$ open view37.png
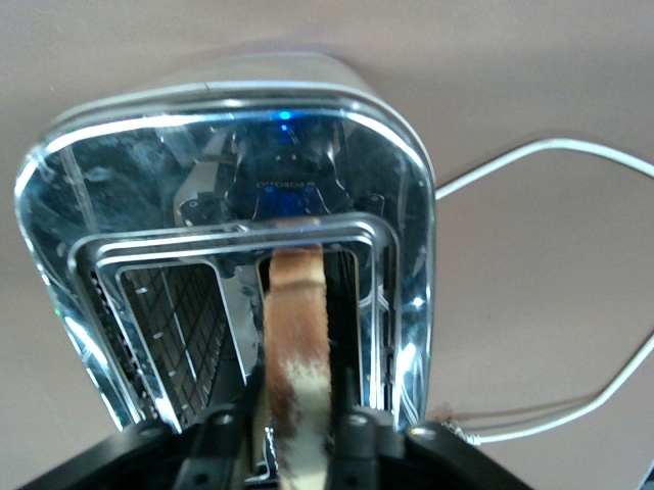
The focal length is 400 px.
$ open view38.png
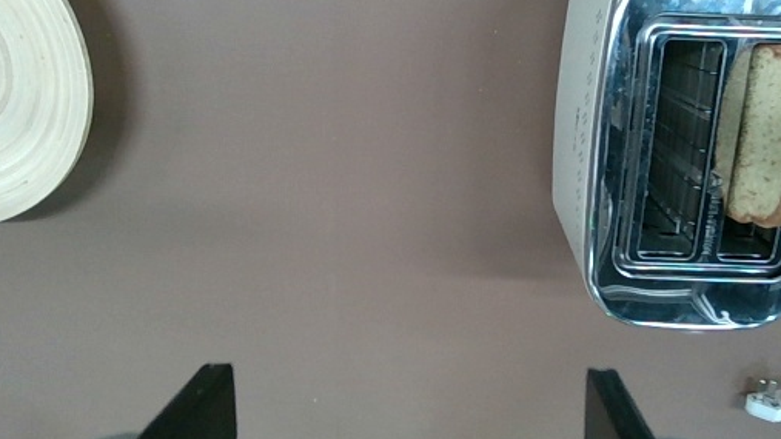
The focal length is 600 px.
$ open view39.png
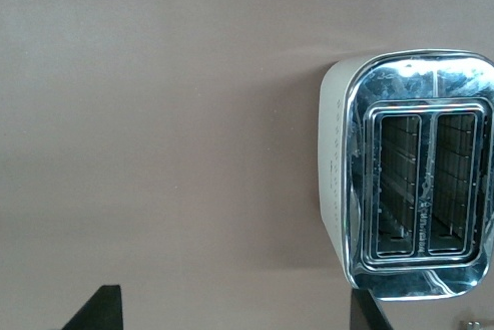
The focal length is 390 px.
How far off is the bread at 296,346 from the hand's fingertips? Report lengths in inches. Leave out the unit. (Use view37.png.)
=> 2.0
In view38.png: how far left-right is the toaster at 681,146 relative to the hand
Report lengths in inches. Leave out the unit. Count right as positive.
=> 6.7
